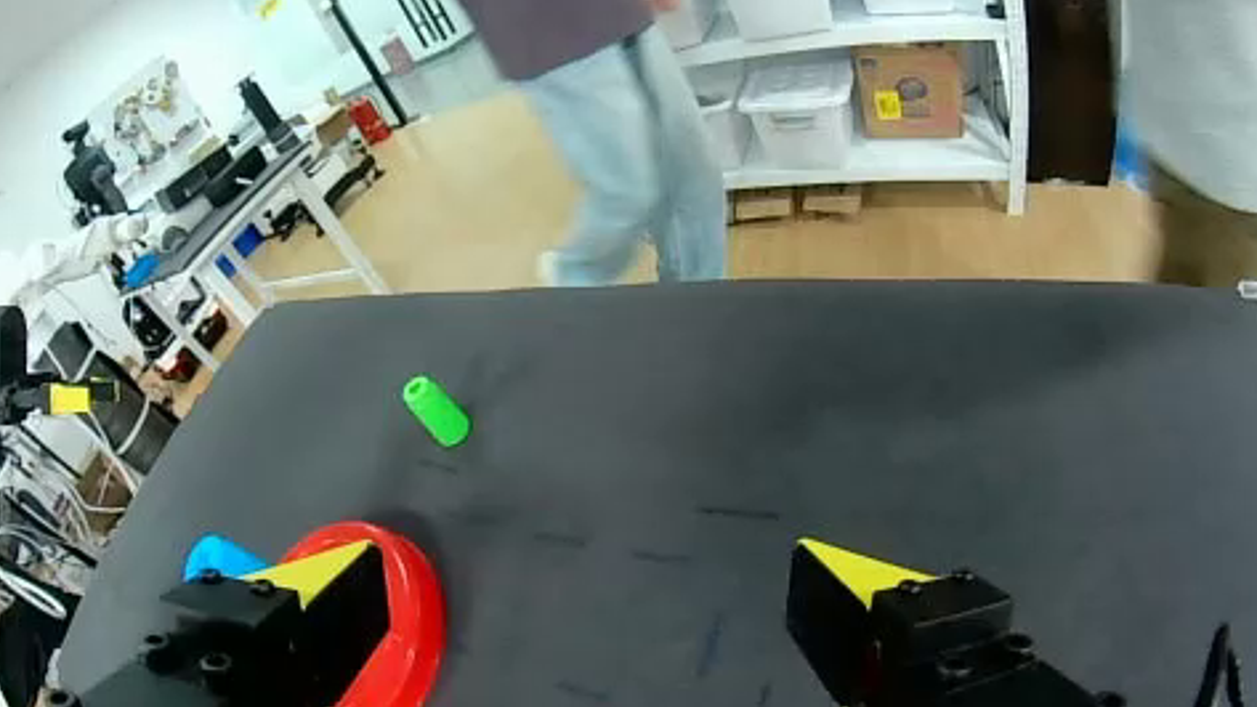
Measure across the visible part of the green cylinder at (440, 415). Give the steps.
Physical size ~ 5.9 cm
Endpoints: (411, 380), (462, 441)
Size in the image = sqrt((462 - 411)**2 + (441 - 380)**2) = 80 px
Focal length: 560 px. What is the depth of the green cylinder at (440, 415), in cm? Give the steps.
Distance = focal length * physical size / size in the image = 560 * 5.9 / 80 = 41.3 cm
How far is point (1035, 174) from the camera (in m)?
1.171
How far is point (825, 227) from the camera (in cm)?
141.8
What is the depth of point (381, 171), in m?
3.441
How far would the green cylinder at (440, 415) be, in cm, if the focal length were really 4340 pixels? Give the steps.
Distance = focal length * physical size / size in the image = 4340 * 5.9 / 80 = 320.1 cm
